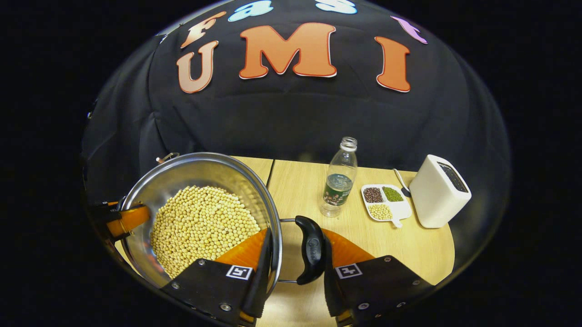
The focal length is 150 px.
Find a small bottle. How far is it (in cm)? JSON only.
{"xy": [342, 167], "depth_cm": 26.2}
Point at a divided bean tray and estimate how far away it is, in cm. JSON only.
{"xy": [401, 209], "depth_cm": 35.2}
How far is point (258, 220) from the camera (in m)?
0.18
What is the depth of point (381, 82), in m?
0.36
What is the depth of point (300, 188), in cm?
47.1
